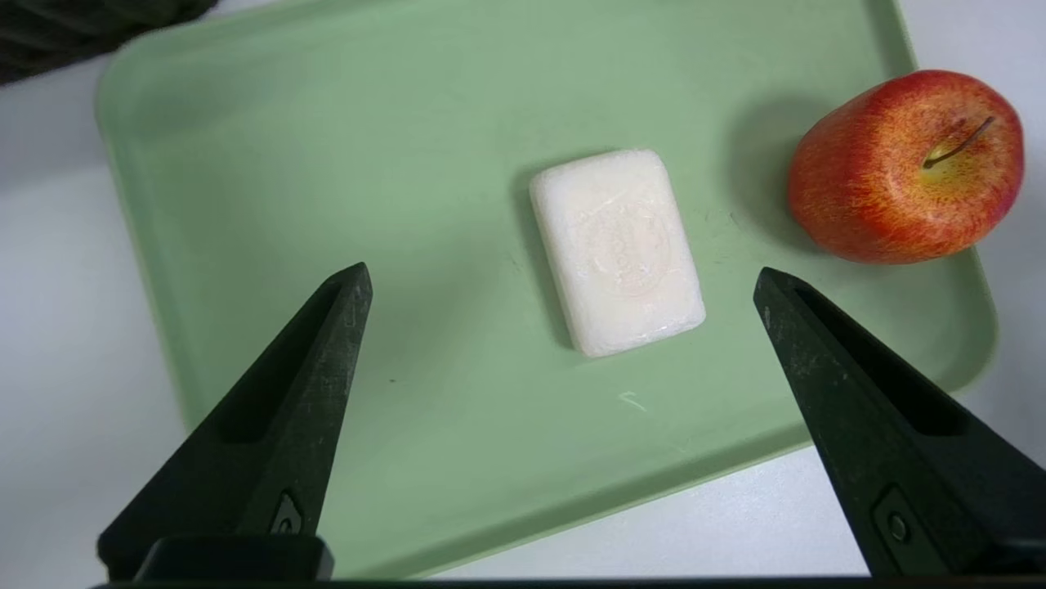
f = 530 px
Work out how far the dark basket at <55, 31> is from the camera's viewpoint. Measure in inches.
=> Roughly 8.4 inches
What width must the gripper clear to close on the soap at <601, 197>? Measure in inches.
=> Roughly 2.4 inches
